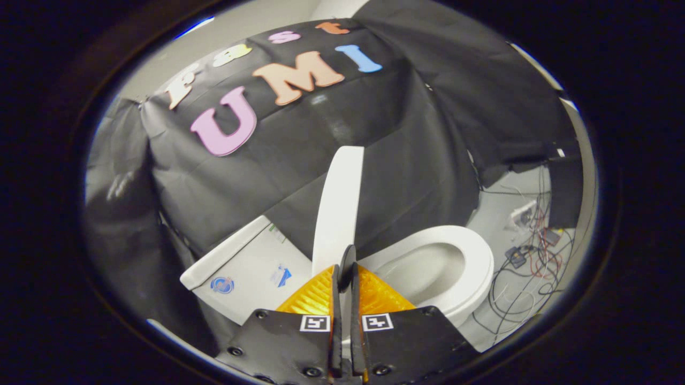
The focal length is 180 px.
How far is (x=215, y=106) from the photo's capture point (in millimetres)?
517

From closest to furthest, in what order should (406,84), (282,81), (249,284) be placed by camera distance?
(249,284) < (282,81) < (406,84)

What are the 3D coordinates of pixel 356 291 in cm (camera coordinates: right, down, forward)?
(0.6, 6.6, 9.6)

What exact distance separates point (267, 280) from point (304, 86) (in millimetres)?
833

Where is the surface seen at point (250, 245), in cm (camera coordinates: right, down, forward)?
(-24.6, 13.5, 39.1)

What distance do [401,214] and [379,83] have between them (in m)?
0.762

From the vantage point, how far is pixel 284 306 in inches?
3.05

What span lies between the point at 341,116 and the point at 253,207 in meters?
0.579

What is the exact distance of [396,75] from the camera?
71.3 centimetres

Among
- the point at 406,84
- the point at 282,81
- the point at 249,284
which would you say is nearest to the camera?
the point at 249,284

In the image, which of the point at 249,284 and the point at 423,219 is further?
the point at 423,219

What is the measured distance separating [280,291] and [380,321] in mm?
397

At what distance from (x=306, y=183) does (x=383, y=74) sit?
30.86 inches

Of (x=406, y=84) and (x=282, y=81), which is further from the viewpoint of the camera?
(x=406, y=84)

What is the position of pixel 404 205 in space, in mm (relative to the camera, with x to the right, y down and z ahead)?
(268, 32, 773)

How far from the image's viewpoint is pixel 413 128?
76.7cm

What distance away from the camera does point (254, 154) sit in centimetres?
62.8

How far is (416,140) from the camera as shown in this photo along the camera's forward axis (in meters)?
0.773

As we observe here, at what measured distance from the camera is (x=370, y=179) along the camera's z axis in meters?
0.732

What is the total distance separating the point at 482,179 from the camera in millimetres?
887

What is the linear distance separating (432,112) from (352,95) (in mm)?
457

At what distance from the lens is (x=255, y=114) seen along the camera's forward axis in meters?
0.589
